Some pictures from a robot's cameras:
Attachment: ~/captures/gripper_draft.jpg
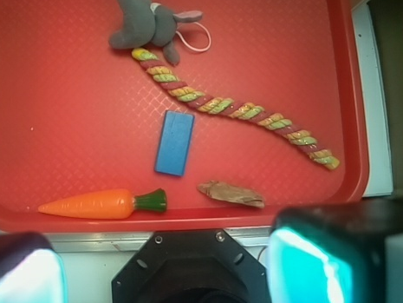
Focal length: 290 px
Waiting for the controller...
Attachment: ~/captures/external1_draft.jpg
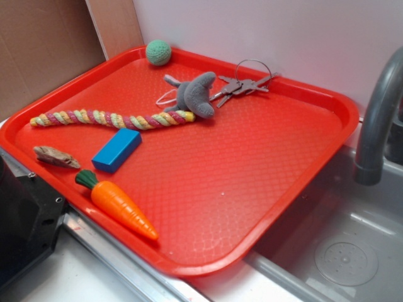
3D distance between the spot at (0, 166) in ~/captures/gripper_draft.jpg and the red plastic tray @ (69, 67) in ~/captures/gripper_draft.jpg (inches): 5.3
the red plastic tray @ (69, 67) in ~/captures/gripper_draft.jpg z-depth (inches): 12.1
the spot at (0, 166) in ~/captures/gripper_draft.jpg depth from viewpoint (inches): 11.4
